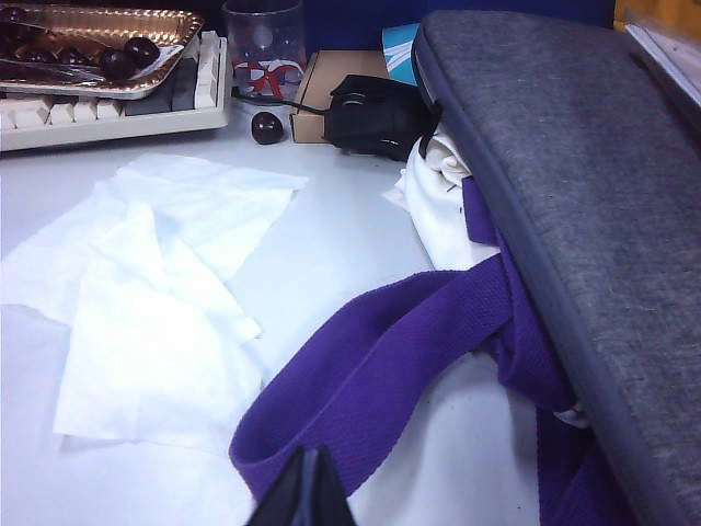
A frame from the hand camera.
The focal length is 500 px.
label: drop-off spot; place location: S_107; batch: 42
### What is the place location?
The place location is S_107.

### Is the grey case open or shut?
shut

### i need the depth for the spot at pixel 377,437
Measure in mm.
189

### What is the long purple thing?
a fabric strap or belt

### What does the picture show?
A white table holds white wipes, a purple fabric strap, a grey case, a black computer mouse, a clear cup and a keyboard with a tray of dark round fruit on it.

